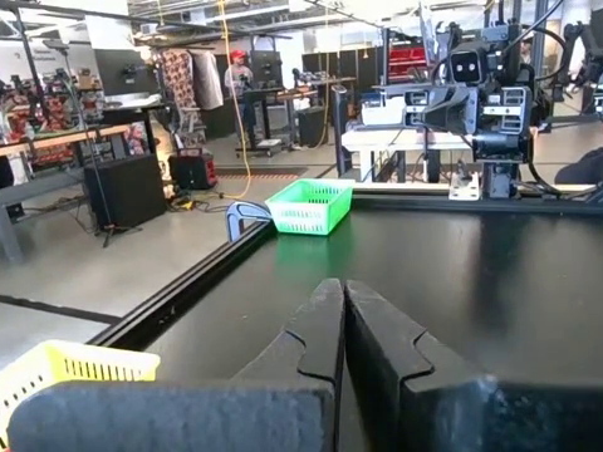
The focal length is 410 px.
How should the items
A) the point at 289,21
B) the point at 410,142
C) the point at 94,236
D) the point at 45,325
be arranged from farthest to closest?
the point at 289,21 > the point at 94,236 > the point at 45,325 > the point at 410,142

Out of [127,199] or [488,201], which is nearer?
[488,201]

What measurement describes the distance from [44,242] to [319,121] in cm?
316.7

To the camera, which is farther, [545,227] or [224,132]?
[224,132]

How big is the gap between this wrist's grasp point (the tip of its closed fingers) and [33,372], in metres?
0.290

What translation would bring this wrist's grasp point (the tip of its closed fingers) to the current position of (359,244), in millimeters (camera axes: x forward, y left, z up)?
(490, -74, -7)

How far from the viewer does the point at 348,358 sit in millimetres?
90

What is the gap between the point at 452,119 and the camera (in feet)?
1.715

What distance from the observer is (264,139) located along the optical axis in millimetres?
5063

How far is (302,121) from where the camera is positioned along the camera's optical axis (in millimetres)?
4953

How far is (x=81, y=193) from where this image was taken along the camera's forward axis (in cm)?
399.4

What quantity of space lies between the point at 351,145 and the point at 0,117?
294.1cm

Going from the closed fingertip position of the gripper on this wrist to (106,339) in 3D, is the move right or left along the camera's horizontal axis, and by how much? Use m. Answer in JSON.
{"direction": "left", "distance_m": 0.204}

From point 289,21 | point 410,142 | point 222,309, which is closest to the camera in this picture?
point 222,309

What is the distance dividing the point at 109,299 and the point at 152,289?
0.239 m

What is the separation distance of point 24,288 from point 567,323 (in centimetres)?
303.7

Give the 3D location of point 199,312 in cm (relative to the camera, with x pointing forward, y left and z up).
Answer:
(46.2, 11.6, -9.8)

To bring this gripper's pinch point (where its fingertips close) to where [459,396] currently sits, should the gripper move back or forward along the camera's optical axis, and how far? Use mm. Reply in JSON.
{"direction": "back", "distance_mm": 64}

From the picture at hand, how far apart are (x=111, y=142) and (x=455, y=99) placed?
3868 millimetres

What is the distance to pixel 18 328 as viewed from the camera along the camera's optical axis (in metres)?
2.153

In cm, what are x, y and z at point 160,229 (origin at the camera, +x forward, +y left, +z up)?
(350.0, 120.6, -2.7)

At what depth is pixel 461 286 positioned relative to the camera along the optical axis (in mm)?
459

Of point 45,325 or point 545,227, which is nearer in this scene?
point 545,227

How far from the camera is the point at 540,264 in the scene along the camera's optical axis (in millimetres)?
488

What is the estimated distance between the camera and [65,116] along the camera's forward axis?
139.82 inches

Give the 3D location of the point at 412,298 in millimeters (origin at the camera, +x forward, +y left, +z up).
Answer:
(446, -123, -80)

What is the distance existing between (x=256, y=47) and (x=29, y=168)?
8.749ft
